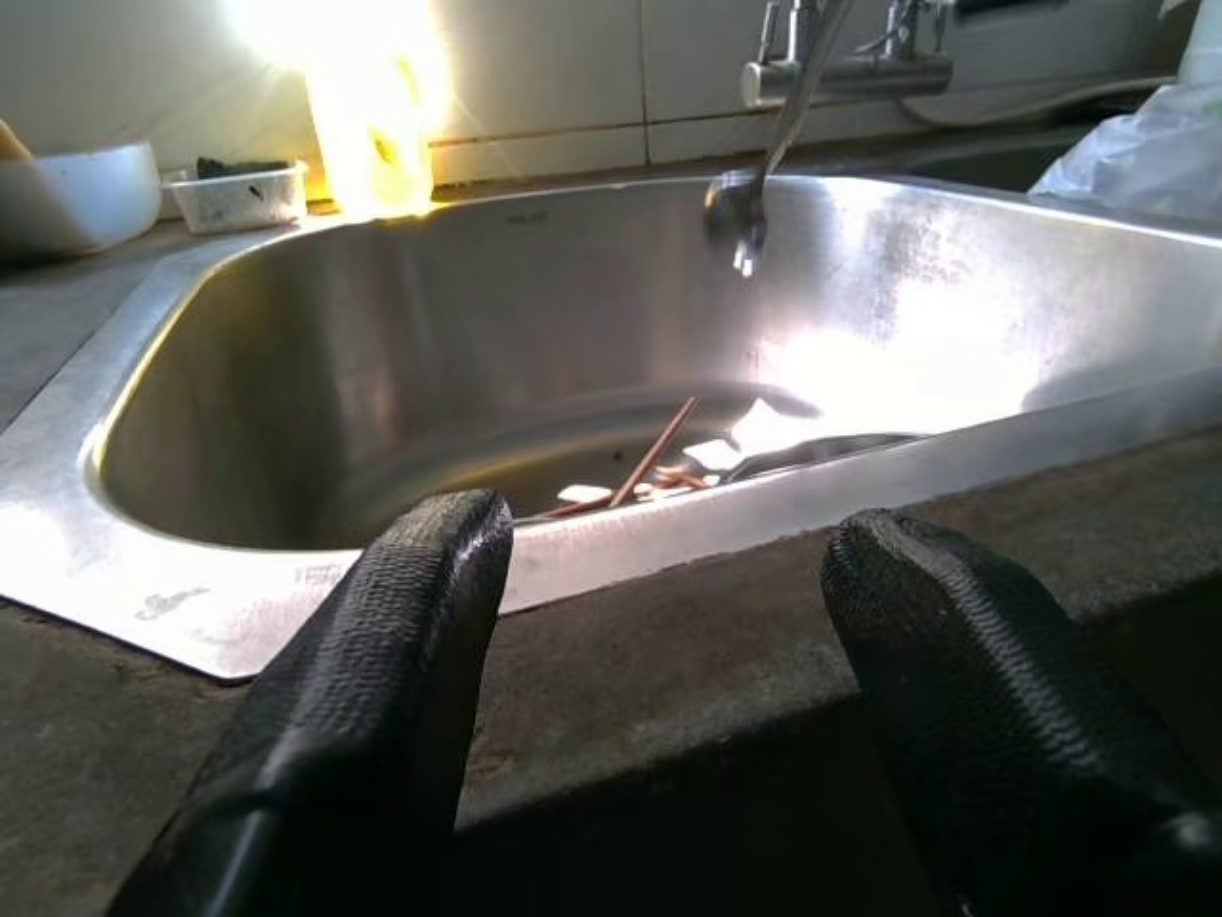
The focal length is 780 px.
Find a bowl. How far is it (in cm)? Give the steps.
Pixel: (73, 201)
Opposite edges: (70, 156), (84, 252)
Size in the image = sqrt((84 - 70)**2 + (252 - 156)**2) = 97 px
Actual size ~ 5.4 cm
Distance = focal length * actual size / size in the image = 780 * 5.4 / 97 = 43.4 cm
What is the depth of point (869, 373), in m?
0.545
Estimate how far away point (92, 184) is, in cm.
44.5
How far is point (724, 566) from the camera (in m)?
0.135
